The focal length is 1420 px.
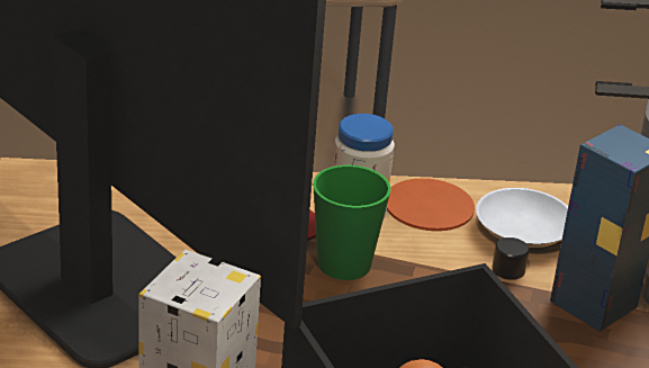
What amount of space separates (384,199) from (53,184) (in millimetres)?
398

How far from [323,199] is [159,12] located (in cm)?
31.6

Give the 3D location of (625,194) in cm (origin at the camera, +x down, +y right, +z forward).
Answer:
(1.0, 28.6, 134.4)

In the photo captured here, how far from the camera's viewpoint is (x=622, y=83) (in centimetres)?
116.2

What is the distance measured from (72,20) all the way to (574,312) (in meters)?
0.579

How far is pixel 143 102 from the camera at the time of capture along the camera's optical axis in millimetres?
1249

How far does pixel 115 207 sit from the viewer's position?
1557 millimetres

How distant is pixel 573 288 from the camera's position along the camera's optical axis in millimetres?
1436

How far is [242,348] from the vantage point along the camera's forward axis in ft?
3.736

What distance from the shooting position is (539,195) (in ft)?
5.254

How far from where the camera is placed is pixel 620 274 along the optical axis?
4.601 ft

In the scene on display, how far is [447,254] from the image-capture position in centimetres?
152.5

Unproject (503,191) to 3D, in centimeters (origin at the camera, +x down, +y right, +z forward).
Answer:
(0.9, 20.2, 160.0)

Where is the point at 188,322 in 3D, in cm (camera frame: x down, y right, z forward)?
(10.6, -10.4, 108.9)

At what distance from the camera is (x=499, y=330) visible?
1.291 meters
